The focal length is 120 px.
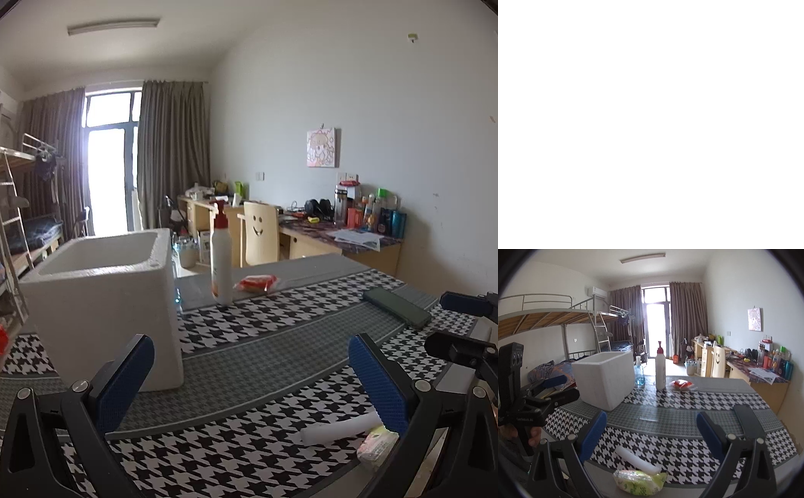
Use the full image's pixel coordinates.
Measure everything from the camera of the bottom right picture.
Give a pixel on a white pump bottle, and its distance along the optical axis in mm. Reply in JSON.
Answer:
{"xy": [660, 371], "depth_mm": 454}

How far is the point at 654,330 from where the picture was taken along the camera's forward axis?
12.473 feet

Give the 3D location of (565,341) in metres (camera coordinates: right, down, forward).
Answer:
(-2.005, -0.874, 2.096)

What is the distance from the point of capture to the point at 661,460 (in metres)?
0.199

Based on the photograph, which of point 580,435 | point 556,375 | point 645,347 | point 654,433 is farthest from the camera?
point 645,347

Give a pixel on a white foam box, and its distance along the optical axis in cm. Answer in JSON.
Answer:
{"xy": [605, 379], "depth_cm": 31.8}

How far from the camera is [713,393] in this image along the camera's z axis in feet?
1.415

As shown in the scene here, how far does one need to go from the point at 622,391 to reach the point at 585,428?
13.08 inches

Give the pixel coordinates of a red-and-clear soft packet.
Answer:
[681,384]

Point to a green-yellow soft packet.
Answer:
(639, 480)

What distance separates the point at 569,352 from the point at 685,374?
282.1 cm

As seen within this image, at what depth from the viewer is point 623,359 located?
39.0cm

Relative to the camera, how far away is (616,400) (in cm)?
38.0

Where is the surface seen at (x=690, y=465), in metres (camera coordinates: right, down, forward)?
(0.079, 0.172, 0.180)

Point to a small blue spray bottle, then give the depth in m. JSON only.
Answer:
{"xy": [639, 373], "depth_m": 0.526}

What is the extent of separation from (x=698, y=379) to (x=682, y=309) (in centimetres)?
354.5

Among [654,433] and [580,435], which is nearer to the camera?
[580,435]

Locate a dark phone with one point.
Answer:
(748, 422)

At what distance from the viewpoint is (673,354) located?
3.770 m

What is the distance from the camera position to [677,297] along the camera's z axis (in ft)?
10.080

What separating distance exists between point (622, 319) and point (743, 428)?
128.13 inches

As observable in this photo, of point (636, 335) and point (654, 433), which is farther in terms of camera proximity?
point (636, 335)

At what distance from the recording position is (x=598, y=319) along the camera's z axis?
7.823ft
